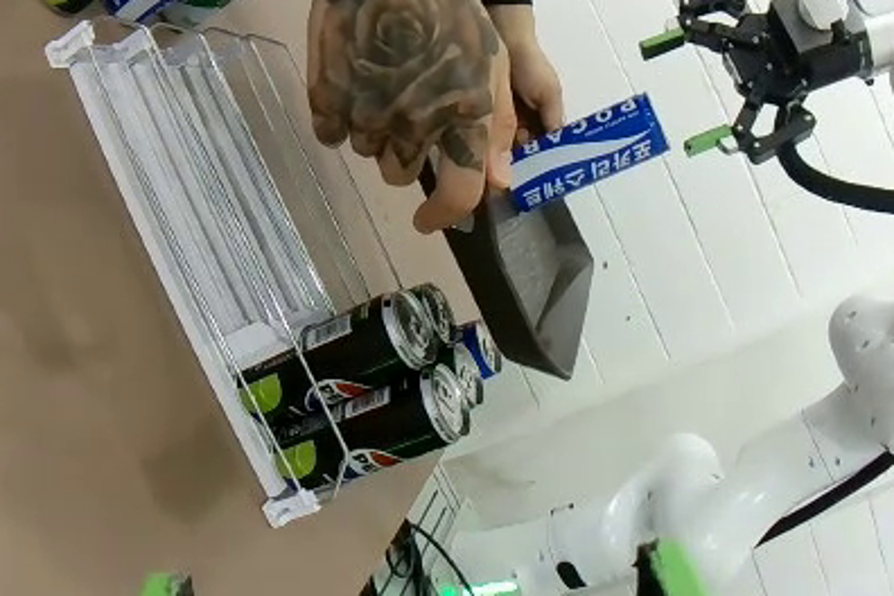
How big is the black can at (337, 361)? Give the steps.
Actual span ≈ 14.5 cm
Endpoints: (242, 402), (431, 321)
Span in pixels = √((431 − 242)² + (402 − 321)²) = 206 px
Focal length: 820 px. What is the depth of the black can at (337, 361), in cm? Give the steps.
Distance from the camera = focal length × actual span ÷ span in pixels = 820 × 14.5 ÷ 206 = 57.7 cm
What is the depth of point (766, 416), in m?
2.137
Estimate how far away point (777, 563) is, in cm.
236.7
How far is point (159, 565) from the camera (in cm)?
44.3
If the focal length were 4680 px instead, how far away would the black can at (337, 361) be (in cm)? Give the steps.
Distance from the camera = focal length × actual span ÷ span in pixels = 4680 × 14.5 ÷ 206 = 329.4 cm
